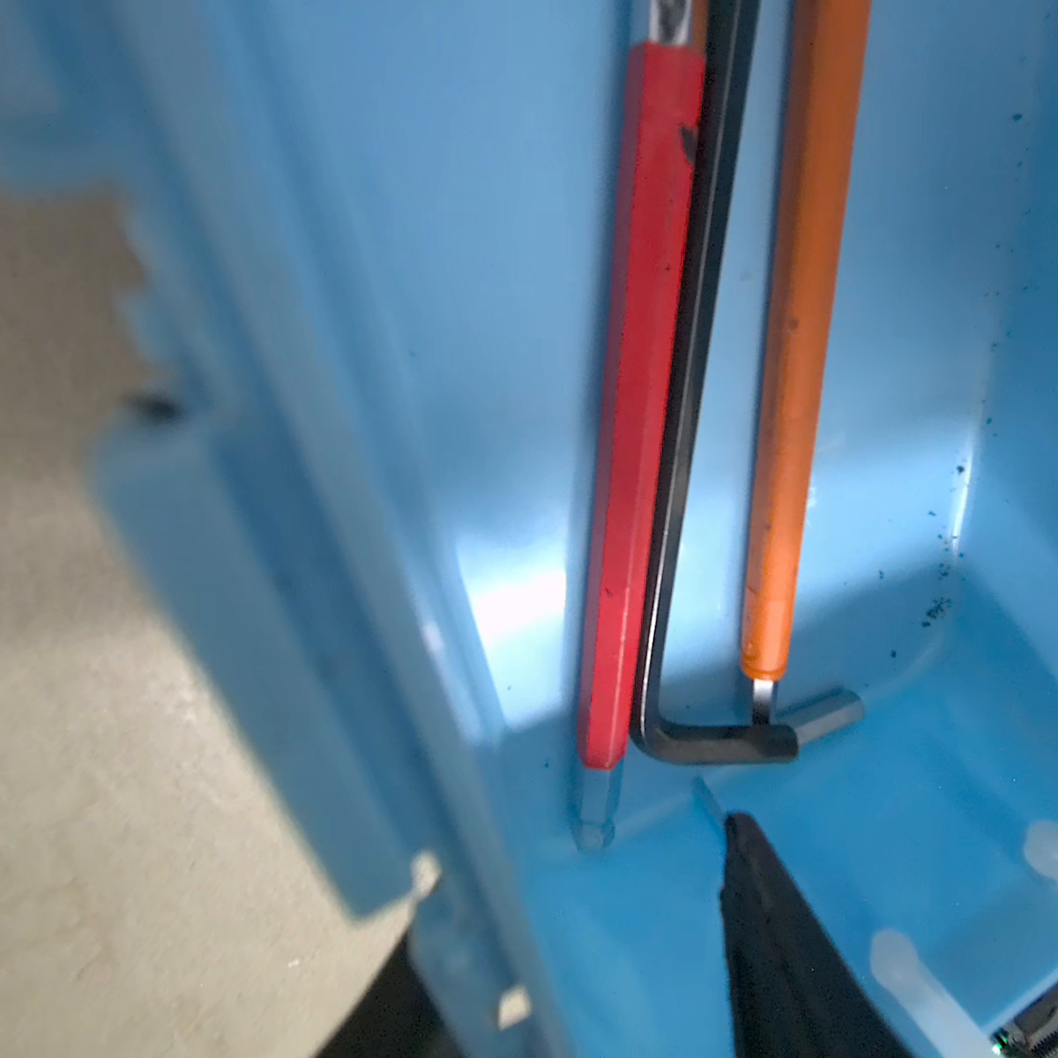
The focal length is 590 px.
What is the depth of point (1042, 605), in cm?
14.3
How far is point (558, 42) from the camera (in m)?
0.084
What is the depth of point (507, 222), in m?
0.091
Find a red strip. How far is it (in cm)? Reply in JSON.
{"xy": [662, 78], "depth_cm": 8.7}
